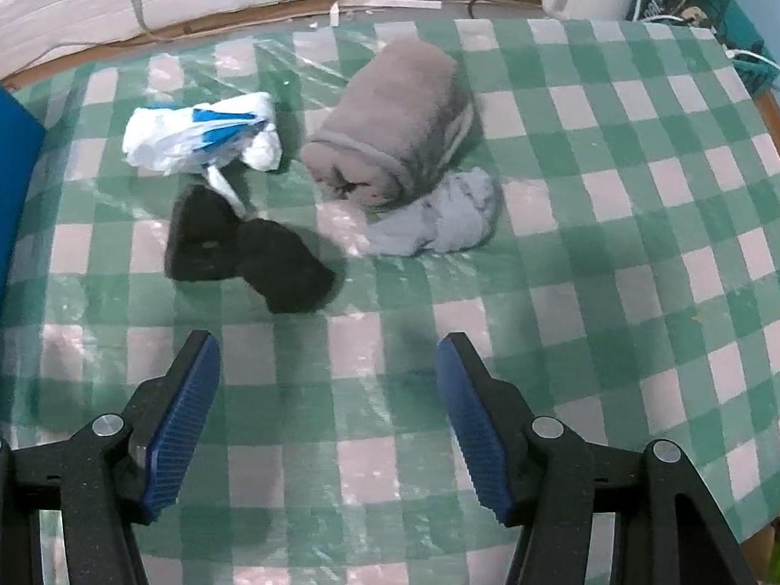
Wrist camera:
Relative to the camera, the grey towel at pixel (387, 142) sits at a depth of 21.5 cm.
Taking its longest dimension, the dark sock at pixel (276, 263) measures about 6.1 cm.
The picture puts the dark sock at pixel (276, 263) at a depth of 22.5 cm.
In camera coordinates, the grey cloth at pixel (453, 218) has a depth of 22.6 cm.
